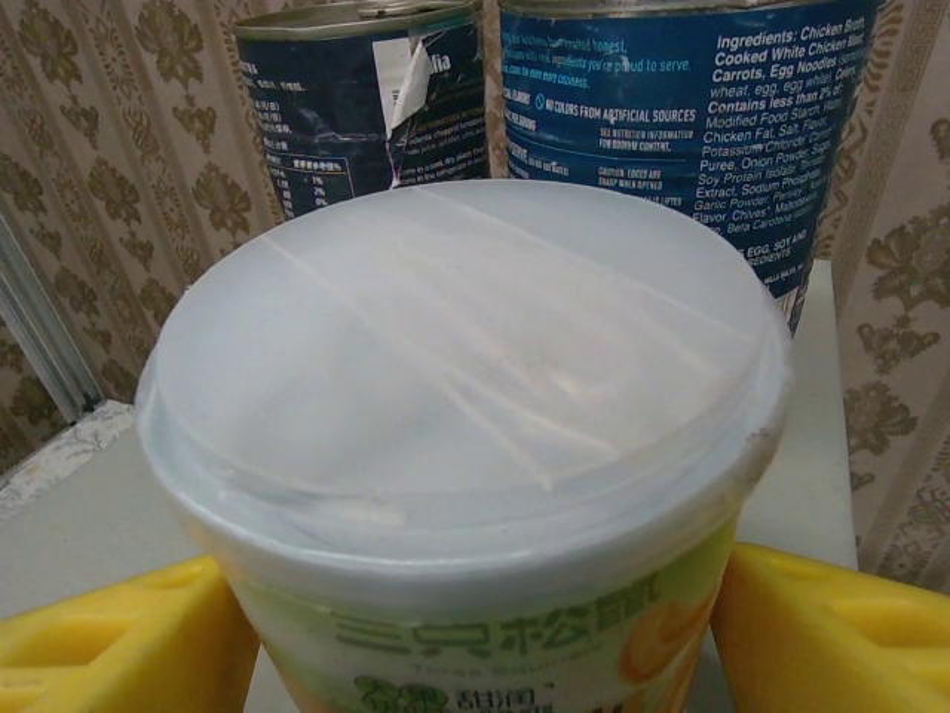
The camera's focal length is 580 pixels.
<question>Compute the displacement from the fingertips to the can at <367, 89> in the end-effector frame. Answer in a sentence.</question>
<answer>The can at <367, 89> is 3.0 centimetres left, 7.1 centimetres up and 9.5 centimetres forward.</answer>
